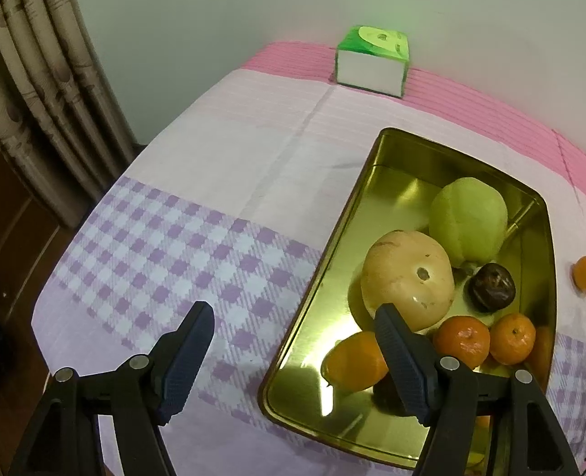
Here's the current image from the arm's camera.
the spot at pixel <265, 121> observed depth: 12 in.
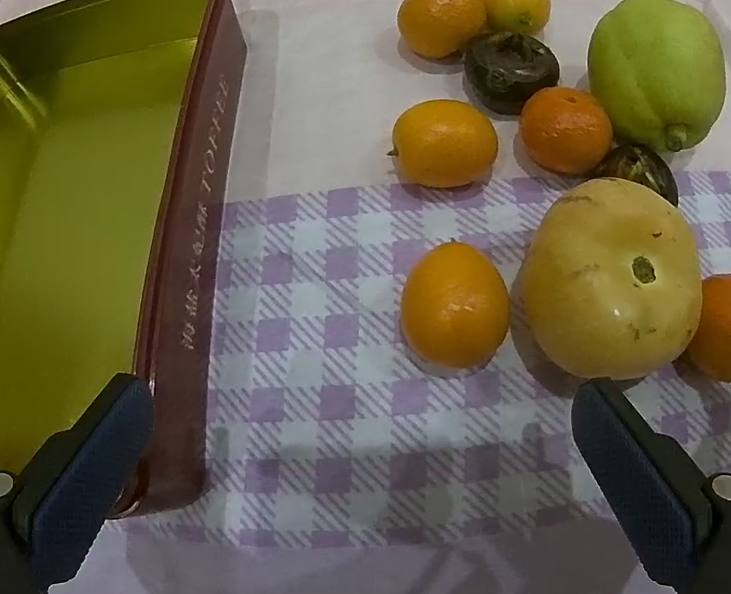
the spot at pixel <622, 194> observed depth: 5 in.
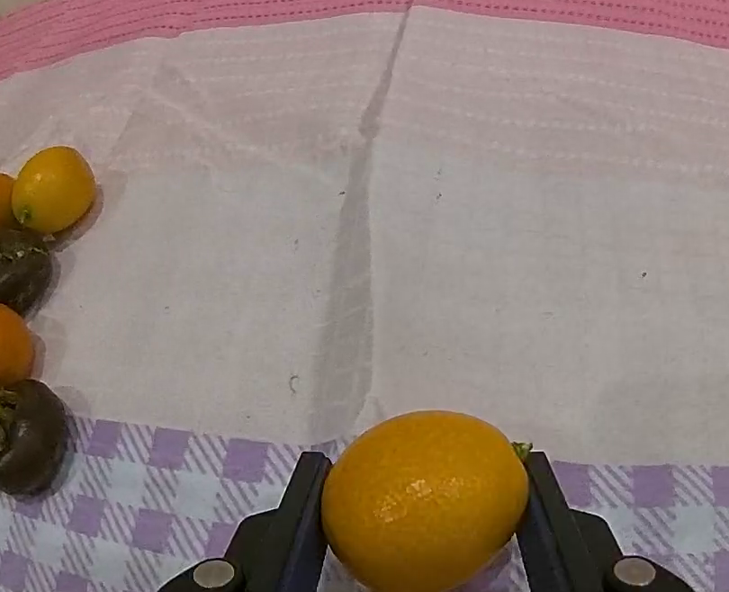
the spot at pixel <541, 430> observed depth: 6 in.
